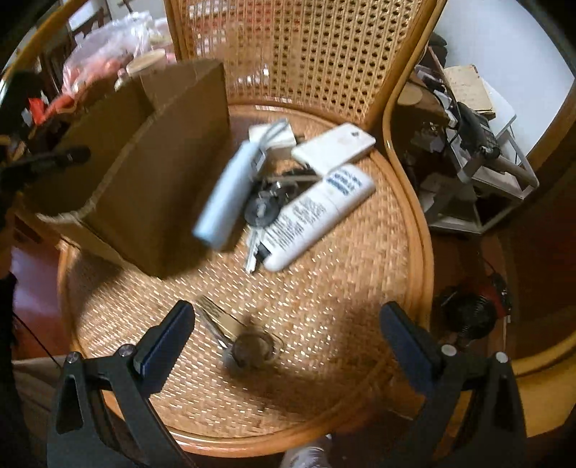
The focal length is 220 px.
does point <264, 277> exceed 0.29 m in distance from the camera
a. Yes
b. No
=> b.
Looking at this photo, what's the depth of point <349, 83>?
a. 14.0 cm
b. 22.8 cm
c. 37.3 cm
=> b.
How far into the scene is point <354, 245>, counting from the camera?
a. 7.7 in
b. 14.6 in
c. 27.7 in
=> a.
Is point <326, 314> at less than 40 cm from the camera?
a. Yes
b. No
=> a.
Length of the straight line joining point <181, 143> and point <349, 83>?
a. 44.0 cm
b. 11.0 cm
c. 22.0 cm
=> c.
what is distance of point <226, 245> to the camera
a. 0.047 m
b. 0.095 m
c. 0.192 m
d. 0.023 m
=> c.
